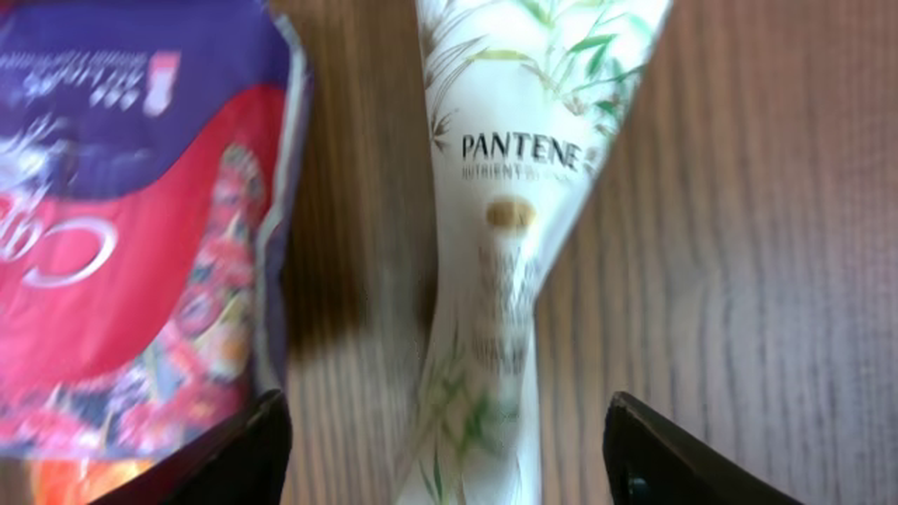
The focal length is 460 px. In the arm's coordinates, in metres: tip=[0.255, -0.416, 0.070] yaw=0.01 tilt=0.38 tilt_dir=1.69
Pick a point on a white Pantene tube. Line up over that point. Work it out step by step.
White Pantene tube: pixel (535, 62)
Where the gripper would land: (454, 334)
Offset right in the image ≈ 0.024 m
Offset up in the image ≈ 0.089 m
Image right, in the arm's axes = (cos(yaw), sin(yaw)) = (cos(0.01), sin(0.01)) = (1.000, 0.010)
Image up, in the arm's axes = (-sin(yaw), cos(yaw)) = (-0.010, 1.000)
Move = offset right * image right + offset up * image up = 0.024 * (1.000, 0.010) + 0.089 * (-0.010, 1.000) = (0.023, 0.089) m
Target = tip + move = (0.255, -0.416) + (0.023, 0.089) = (0.278, -0.327) m
Distance to move = sqrt(0.023^2 + 0.089^2) = 0.092 m
Already lined up (within 0.02 m)? 0.092 >= 0.02, so no
